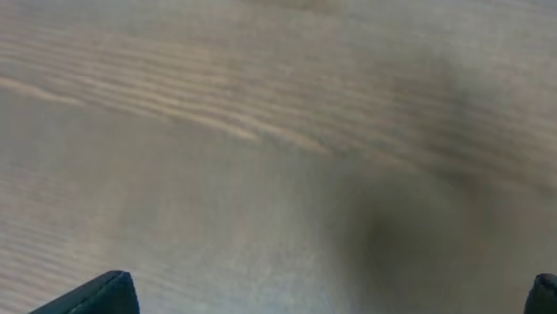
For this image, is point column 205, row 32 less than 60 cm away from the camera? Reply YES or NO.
YES
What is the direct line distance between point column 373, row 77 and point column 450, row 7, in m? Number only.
0.12
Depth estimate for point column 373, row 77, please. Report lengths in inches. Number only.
14
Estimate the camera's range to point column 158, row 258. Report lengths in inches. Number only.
13
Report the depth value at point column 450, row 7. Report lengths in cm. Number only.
39
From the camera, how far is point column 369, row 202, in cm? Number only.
32
